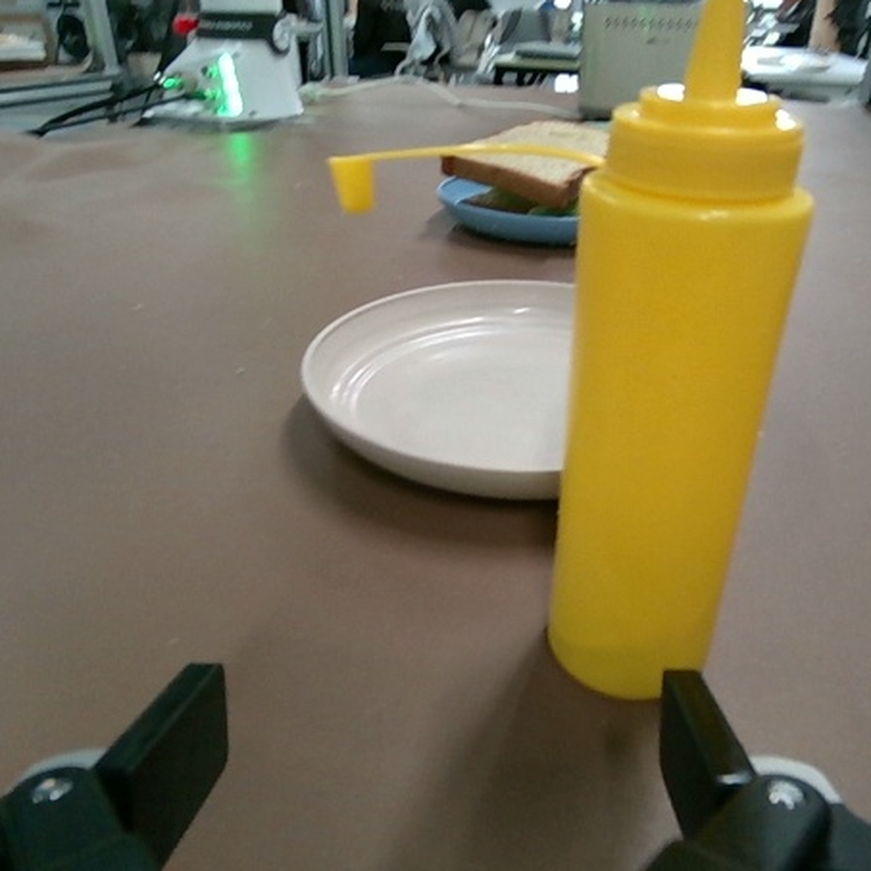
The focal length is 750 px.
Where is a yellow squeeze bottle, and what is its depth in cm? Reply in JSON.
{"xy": [693, 208], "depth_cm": 14.0}
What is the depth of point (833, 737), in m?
0.197
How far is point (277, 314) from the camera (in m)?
0.451
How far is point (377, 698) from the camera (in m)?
0.205
